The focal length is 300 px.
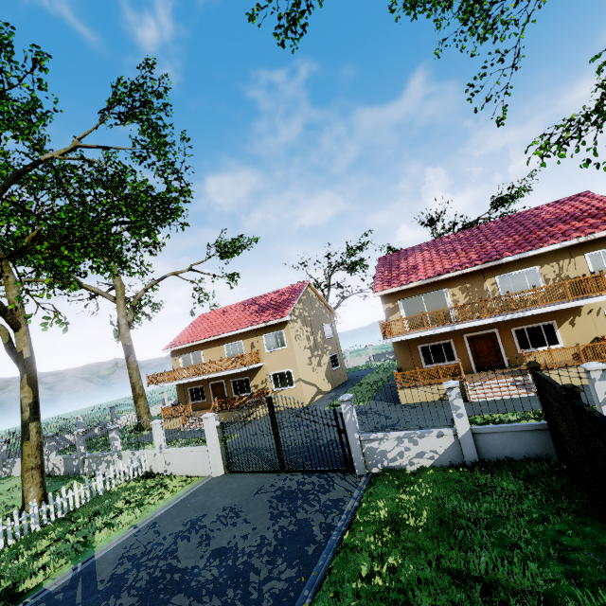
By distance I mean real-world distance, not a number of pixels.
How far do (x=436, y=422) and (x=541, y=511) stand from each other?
712cm

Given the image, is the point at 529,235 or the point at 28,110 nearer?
the point at 28,110

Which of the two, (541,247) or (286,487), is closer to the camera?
(286,487)

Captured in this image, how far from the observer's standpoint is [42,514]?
11.9m

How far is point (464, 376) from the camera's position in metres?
16.0

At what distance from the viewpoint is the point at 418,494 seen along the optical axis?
7.88m

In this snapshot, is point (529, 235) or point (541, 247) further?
point (529, 235)

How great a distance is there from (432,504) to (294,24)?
25015 mm

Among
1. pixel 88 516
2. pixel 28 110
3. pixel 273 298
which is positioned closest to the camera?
pixel 88 516

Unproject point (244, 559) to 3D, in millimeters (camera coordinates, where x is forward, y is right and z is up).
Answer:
(7086, -1362, -5990)

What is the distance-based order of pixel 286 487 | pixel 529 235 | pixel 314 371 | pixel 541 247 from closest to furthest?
pixel 286 487 → pixel 541 247 → pixel 529 235 → pixel 314 371

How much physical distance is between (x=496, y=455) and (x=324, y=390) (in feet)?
58.2

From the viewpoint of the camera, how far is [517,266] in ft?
54.8

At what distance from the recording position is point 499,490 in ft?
23.4

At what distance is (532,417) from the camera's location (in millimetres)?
11406

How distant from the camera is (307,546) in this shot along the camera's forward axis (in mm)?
7043

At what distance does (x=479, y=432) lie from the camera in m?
8.65

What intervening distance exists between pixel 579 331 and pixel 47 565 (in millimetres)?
23402

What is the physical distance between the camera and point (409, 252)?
2281cm

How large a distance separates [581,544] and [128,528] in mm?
11965

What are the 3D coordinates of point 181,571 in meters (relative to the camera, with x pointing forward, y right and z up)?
(7.14, -2.87, -6.32)

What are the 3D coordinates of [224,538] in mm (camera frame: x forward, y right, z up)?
(8070, -2081, -6267)

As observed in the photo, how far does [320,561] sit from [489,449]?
18.0 ft
